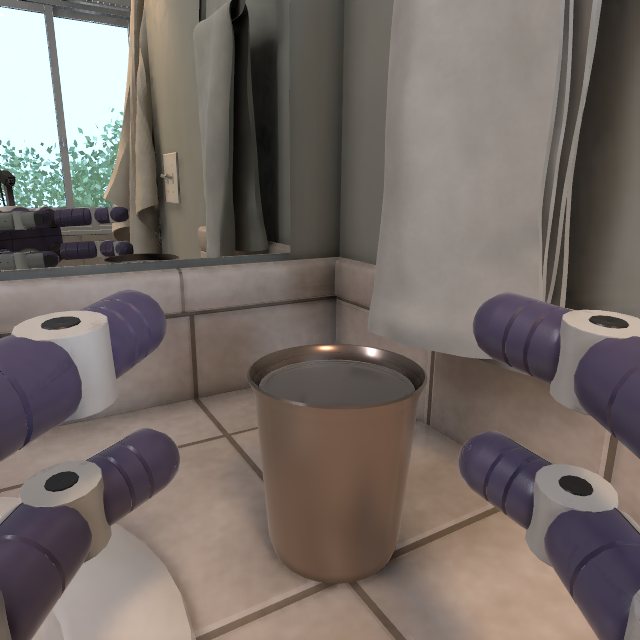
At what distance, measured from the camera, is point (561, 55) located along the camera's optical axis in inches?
11.17

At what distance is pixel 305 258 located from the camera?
0.600 m

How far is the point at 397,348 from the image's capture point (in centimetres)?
52.6

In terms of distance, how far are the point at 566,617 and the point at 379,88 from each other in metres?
0.473

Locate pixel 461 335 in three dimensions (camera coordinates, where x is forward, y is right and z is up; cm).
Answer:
(35.3, 9.8, -1.1)

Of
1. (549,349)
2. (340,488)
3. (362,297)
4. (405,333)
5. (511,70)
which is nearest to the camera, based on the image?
(549,349)

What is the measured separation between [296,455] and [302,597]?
0.087 metres

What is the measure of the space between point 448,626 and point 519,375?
0.194 m

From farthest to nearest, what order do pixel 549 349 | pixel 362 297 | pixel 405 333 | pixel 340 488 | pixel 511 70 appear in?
pixel 362 297 > pixel 405 333 > pixel 511 70 > pixel 340 488 > pixel 549 349

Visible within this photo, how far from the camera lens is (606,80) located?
325 millimetres

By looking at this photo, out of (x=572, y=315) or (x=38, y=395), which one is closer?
(x=38, y=395)

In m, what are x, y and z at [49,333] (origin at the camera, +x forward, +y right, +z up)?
(0.142, -0.076, -0.004)

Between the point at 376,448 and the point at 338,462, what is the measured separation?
0.071 ft

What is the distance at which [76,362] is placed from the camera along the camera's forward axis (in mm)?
143

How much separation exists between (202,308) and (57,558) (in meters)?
0.394

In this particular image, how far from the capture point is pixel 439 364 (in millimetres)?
474

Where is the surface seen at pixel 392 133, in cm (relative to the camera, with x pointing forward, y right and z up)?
(37.2, 5.3, 13.7)

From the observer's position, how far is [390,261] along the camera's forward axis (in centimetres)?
38.9

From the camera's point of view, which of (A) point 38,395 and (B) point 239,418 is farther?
(B) point 239,418

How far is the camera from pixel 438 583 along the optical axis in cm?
30.0

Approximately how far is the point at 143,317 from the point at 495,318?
0.122 m

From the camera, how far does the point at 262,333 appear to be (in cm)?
57.9

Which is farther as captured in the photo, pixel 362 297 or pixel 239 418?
pixel 362 297
